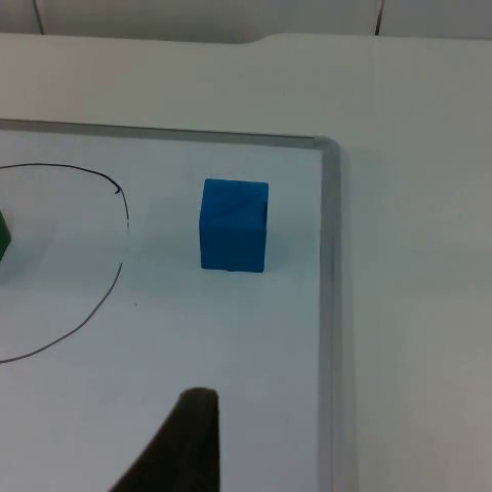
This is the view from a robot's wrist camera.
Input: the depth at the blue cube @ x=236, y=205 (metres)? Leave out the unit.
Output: 0.455
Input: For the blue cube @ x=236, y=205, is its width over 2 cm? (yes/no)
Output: Yes.
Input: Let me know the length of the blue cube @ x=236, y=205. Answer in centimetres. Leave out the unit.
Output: 6.8
